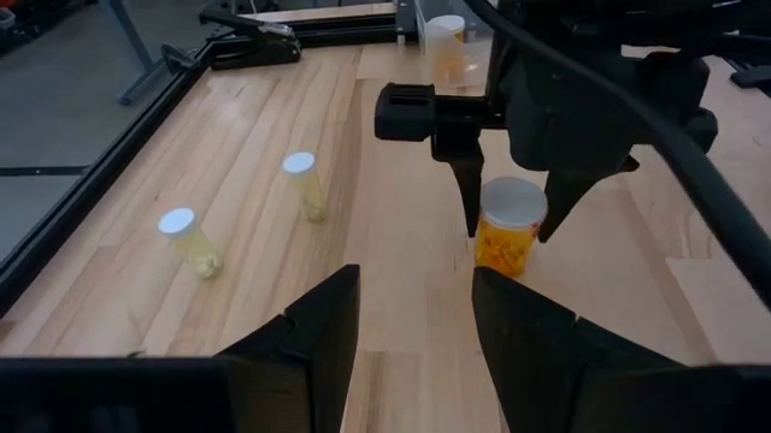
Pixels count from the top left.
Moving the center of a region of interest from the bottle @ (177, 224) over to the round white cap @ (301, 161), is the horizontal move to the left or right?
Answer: right
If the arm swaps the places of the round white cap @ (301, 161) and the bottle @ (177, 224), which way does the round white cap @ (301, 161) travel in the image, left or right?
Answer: left
